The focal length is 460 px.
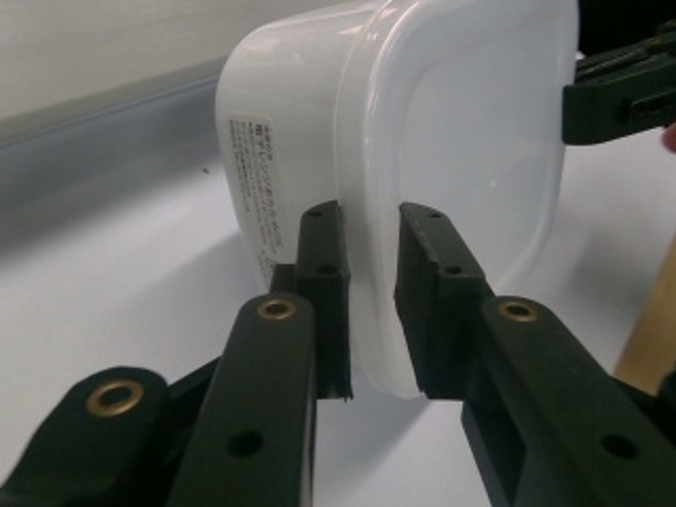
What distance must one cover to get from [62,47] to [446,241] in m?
0.183

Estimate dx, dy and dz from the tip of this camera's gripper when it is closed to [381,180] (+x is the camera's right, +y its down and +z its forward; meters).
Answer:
(0.000, -0.020, -0.001)

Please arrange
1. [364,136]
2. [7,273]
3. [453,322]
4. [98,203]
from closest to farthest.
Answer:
[453,322] → [364,136] → [7,273] → [98,203]

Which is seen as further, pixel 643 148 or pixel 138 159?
pixel 643 148

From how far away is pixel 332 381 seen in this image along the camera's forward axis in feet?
0.279

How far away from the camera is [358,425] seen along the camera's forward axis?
16.8 centimetres

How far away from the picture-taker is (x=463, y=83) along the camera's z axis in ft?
0.464

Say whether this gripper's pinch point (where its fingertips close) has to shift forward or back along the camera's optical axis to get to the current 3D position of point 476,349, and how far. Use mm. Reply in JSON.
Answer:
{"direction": "back", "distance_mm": 31}

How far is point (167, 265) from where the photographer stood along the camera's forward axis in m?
0.172

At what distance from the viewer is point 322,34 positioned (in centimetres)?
12.5

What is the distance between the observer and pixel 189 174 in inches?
7.74

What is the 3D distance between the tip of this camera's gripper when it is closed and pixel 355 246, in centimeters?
0.9

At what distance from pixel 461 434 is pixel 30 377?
6.02 inches

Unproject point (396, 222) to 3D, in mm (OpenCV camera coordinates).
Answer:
(15, -8, 117)

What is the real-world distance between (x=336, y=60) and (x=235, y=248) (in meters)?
0.095

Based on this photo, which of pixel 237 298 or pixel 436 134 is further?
pixel 237 298

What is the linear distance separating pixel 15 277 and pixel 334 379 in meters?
0.125

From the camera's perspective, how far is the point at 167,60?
8.08 inches

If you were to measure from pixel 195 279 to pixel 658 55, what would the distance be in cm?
19.2

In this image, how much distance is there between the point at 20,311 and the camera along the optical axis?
0.146 metres

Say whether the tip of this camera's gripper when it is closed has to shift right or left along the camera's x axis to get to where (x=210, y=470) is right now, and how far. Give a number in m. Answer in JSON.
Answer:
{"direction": "left", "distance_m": 0.024}

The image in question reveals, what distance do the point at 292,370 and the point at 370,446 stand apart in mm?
118

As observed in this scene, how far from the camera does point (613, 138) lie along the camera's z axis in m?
0.171

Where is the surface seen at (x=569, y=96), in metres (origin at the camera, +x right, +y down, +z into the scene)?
(0.086, -0.059, 0.169)

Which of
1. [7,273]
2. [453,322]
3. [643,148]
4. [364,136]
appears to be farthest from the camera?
[643,148]

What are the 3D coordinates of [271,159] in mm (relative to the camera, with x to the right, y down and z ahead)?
(-20, -29, 140)

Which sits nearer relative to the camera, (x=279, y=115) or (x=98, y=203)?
(x=279, y=115)
